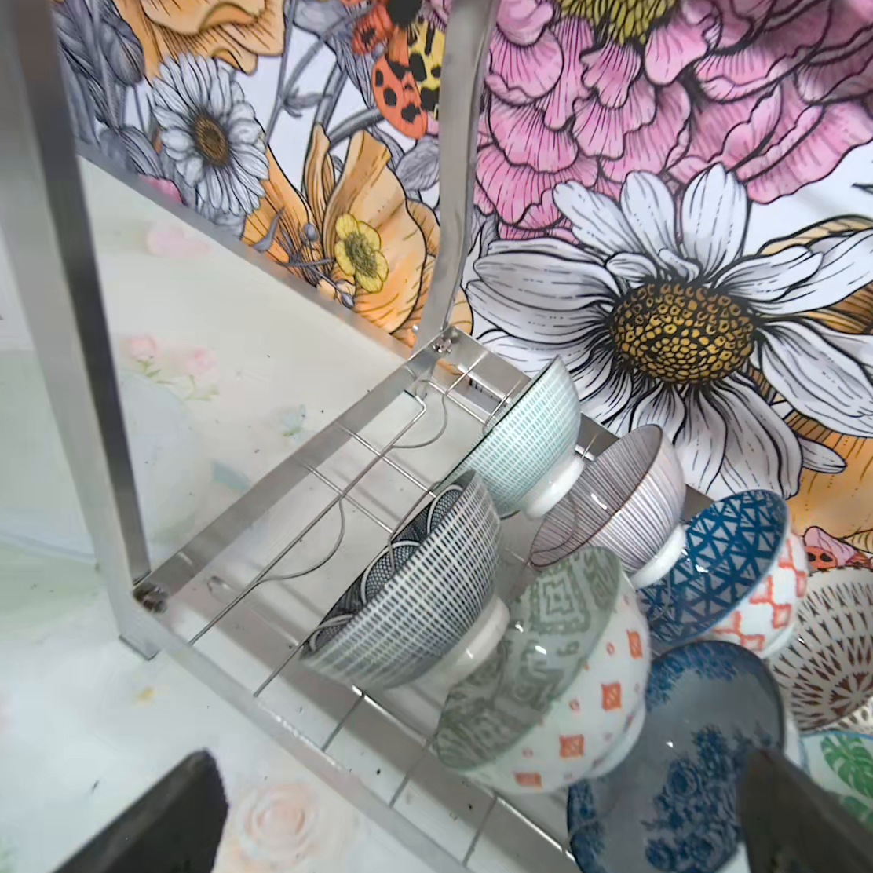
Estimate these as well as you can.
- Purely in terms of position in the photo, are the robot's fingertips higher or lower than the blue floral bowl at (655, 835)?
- higher
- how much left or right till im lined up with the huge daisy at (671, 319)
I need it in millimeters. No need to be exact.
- right: 151 millimetres
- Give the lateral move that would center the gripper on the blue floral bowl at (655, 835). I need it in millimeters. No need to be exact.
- right: 88 millimetres
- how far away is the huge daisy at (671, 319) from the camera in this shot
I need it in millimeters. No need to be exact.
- 404 millimetres
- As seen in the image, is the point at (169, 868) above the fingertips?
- no
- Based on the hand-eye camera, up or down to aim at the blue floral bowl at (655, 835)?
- down
